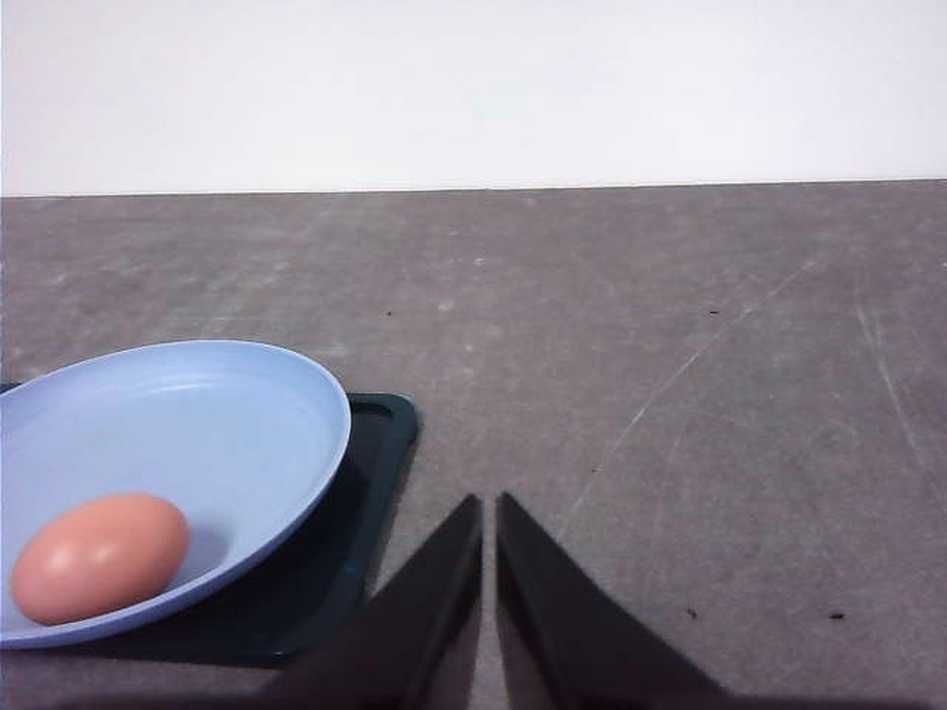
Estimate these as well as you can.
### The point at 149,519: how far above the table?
4.2 cm

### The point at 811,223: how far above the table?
0.0 cm

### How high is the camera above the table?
21.9 cm

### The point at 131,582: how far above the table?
3.5 cm

